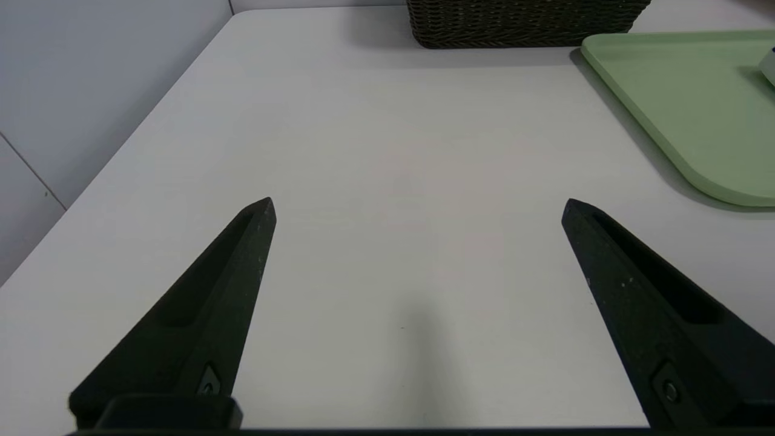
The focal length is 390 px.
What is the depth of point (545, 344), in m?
0.184
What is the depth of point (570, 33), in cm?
42.1
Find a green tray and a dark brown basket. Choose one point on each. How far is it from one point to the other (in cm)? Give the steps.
Green tray: pixel (687, 80), depth: about 36.5 cm
Dark brown basket: pixel (453, 23), depth: about 41.3 cm
Gap across the image: about 22.7 cm
Depth gap = 41.3 - 36.5 = 4.8 cm
Total distance = sqrt(gap across the image^2 + depth gap^2) = sqrt(22.7^2 + 4.8^2) = 23.2 cm
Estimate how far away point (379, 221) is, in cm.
24.7
